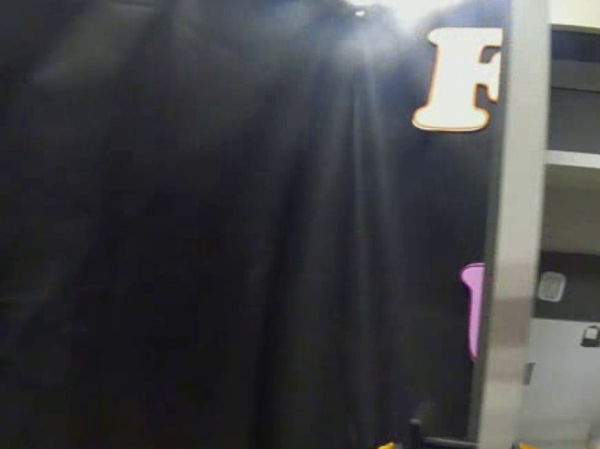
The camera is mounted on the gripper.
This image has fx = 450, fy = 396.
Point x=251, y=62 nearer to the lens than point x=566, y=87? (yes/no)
No
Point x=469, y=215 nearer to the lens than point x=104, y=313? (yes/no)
No
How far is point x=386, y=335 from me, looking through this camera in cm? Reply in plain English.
Roughly 104.4 cm from the viewpoint.
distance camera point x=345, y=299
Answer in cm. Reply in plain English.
It's about 100.4 cm away.
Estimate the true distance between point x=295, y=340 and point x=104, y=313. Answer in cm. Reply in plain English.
My estimate is 46.7 cm.
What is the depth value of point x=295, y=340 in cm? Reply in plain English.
91.9 cm from the camera.
